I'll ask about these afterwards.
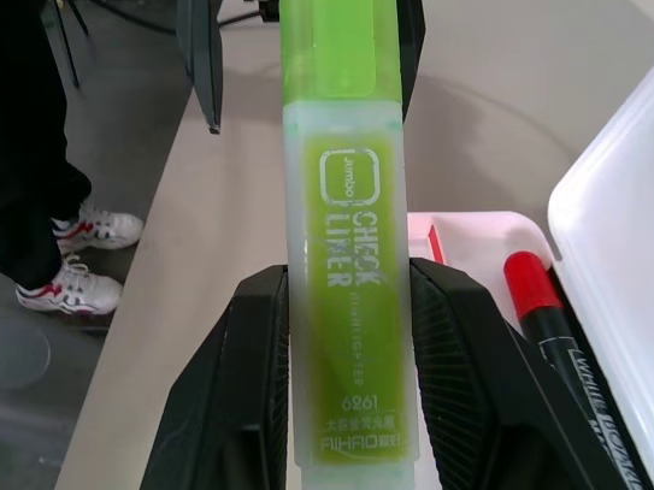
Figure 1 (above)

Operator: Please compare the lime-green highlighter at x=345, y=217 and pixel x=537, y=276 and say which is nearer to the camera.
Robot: lime-green highlighter at x=345, y=217
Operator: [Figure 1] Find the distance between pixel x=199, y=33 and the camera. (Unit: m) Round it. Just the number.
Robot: 0.16
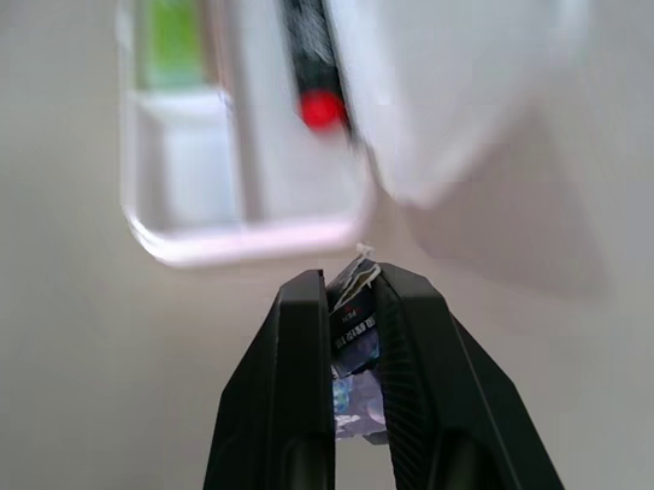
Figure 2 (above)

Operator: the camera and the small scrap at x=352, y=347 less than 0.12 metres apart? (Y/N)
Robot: Y
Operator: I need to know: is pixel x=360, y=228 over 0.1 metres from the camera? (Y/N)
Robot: Y
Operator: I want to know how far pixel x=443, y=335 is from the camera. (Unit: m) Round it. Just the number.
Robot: 0.07
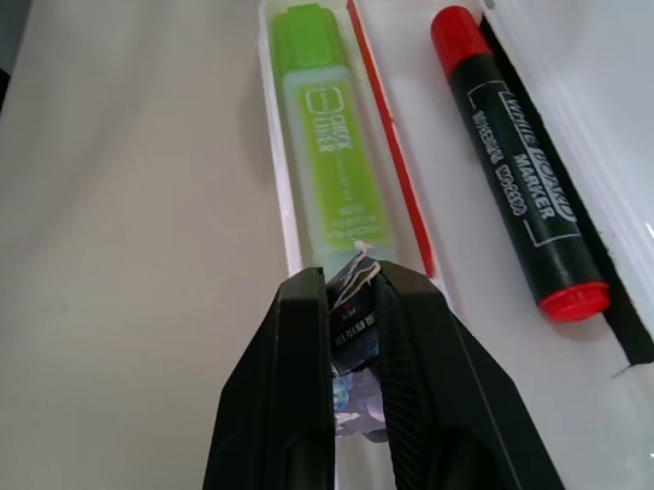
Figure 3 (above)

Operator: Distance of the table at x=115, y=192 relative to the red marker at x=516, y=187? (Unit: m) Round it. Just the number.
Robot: 0.13
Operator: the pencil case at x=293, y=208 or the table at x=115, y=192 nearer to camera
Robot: pencil case
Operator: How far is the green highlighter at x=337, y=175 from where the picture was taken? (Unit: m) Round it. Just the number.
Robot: 0.14
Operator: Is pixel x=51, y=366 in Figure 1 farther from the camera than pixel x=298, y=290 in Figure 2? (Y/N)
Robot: Y
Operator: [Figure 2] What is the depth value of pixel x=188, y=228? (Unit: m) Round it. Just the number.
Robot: 0.17
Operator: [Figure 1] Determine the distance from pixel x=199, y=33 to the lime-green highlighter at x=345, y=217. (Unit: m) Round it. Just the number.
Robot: 0.11
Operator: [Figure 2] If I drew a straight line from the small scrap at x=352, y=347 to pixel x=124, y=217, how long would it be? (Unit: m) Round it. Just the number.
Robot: 0.11
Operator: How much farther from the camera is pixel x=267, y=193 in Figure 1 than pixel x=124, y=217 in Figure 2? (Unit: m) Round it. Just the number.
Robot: 0.08
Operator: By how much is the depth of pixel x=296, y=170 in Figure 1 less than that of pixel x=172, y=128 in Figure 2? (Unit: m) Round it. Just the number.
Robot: 0.09
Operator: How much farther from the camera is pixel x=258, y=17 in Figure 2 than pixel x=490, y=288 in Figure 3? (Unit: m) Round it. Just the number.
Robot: 0.07
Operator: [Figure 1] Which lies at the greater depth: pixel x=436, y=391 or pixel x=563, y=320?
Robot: pixel x=563, y=320
